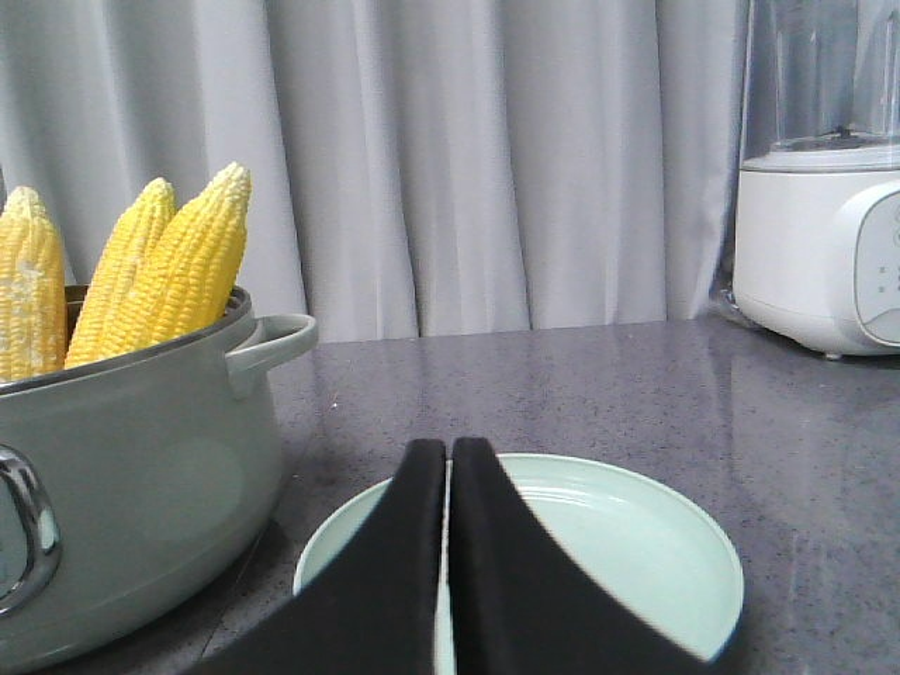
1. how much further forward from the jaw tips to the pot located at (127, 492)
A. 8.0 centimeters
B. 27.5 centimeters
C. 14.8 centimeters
C
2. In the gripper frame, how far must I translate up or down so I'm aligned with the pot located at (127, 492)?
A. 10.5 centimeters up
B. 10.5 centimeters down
B
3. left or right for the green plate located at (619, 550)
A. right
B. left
A
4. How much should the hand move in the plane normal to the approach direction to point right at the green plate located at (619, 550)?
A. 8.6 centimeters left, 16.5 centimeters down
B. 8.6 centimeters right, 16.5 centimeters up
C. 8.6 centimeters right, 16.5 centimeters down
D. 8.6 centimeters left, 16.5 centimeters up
C
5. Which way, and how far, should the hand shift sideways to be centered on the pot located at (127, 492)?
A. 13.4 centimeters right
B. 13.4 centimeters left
B
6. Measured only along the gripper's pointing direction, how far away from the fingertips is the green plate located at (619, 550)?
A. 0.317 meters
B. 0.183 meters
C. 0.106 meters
B
